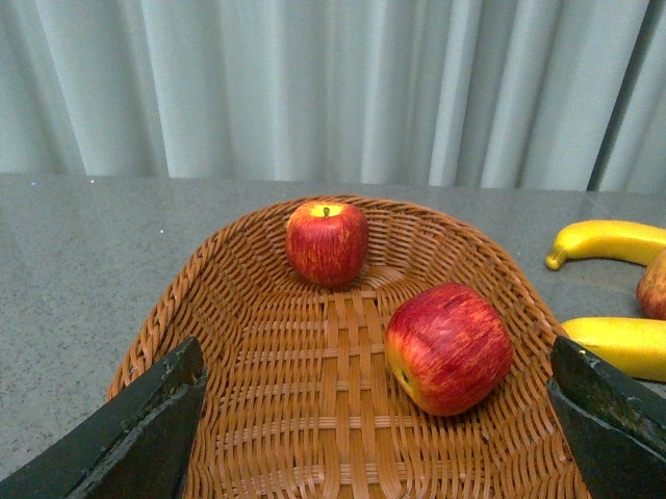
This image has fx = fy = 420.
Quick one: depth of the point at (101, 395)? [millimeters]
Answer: 277 mm
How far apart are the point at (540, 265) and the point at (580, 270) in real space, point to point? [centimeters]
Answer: 3.9 cm
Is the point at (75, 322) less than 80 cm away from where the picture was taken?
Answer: yes
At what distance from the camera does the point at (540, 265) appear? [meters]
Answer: 0.434 m
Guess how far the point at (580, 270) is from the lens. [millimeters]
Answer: 427 mm
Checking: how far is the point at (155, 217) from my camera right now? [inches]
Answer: 20.5 in
